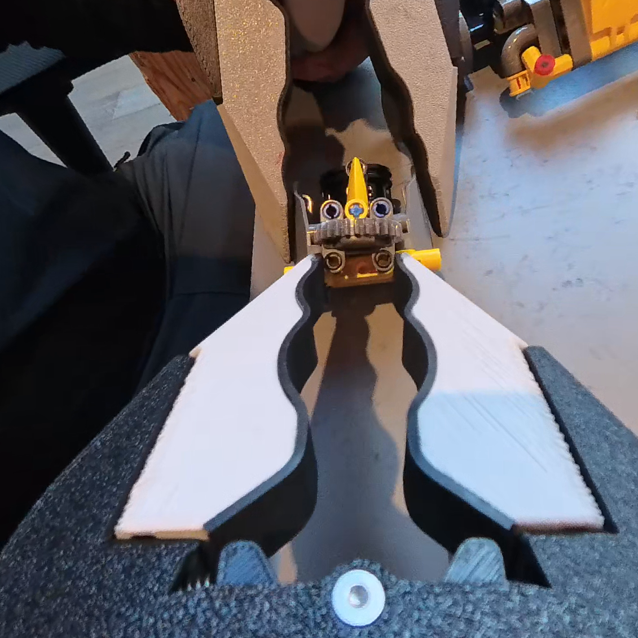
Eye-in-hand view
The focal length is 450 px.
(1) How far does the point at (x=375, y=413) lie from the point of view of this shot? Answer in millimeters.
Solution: About 170 millimeters
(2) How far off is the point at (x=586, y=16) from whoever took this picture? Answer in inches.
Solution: About 7 inches
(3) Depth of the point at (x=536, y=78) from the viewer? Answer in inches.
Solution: About 7 inches
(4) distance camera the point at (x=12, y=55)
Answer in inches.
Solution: About 18 inches
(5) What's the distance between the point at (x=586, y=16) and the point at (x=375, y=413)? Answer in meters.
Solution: About 0.18 meters
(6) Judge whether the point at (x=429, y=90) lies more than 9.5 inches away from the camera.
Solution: No
